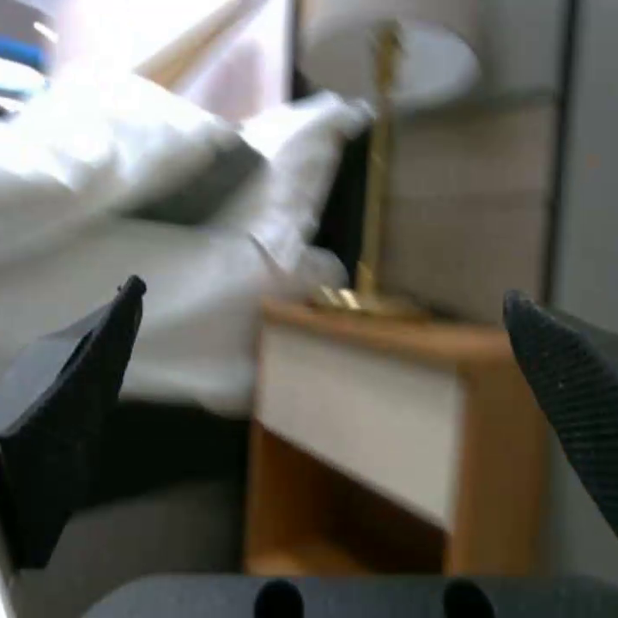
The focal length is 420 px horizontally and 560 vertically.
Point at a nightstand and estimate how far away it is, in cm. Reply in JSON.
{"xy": [399, 457], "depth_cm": 54.5}
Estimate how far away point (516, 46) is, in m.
0.732
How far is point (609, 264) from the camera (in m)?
0.636
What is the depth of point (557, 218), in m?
0.691
